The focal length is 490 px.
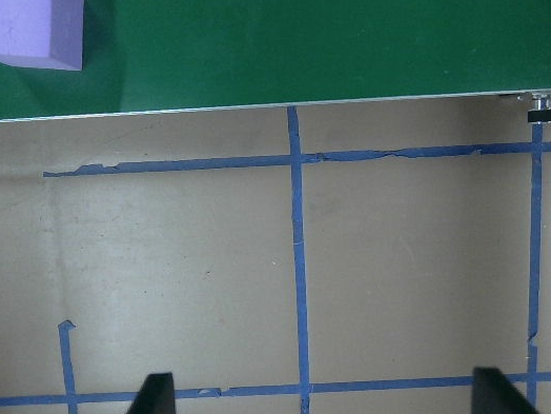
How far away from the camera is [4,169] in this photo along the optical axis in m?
0.517

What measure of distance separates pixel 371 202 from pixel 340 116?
97mm

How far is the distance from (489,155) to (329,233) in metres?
0.186

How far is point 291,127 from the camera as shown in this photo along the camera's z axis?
505 mm

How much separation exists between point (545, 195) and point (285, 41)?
324mm

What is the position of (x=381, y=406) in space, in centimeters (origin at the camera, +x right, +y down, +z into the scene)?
(11.9, 22.3, 54.5)

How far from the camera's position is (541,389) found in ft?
1.767

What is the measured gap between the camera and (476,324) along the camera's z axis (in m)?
0.530

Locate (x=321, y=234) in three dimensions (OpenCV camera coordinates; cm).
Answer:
(4.9, 2.9, 52.0)

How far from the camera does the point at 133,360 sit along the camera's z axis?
54.3 centimetres

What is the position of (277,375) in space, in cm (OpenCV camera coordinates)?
(0.2, 18.7, 54.2)

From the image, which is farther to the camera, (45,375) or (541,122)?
(45,375)

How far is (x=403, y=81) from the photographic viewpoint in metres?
0.402

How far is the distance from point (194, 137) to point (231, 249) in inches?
4.91

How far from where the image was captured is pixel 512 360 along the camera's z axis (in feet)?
1.754

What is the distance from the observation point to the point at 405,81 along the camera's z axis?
402 mm

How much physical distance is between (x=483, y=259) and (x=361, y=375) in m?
0.184

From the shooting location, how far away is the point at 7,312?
539 mm

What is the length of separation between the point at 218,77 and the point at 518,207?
342 mm
